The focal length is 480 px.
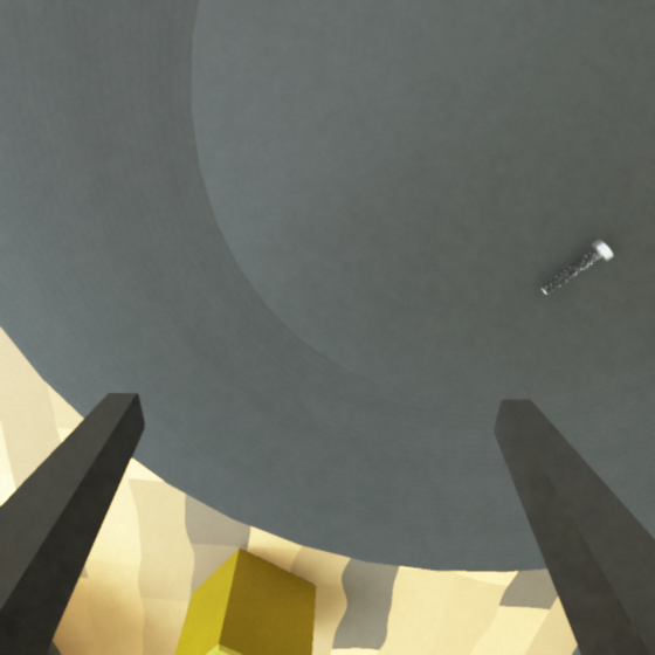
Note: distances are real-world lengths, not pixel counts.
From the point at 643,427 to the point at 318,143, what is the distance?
0.406ft

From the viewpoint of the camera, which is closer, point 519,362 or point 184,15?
point 184,15

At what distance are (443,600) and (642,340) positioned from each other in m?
0.135

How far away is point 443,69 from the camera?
0.103 meters

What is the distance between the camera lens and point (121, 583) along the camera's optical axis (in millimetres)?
201

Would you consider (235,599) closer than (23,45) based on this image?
No

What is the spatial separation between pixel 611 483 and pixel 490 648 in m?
0.121

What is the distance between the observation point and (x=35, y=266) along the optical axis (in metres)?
0.113

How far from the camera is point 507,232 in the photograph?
119 mm

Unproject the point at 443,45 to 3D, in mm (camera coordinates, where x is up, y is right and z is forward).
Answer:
(60, 25, 101)

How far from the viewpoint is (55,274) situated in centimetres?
11.5

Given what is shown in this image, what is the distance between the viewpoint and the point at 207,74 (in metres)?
0.105

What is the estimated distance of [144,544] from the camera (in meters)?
0.189

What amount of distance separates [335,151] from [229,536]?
14.8cm

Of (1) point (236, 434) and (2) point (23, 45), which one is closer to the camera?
(2) point (23, 45)

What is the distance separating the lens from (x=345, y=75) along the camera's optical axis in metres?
0.104

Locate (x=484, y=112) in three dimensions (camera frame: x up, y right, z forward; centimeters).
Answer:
(4.8, 3.5, 10.7)
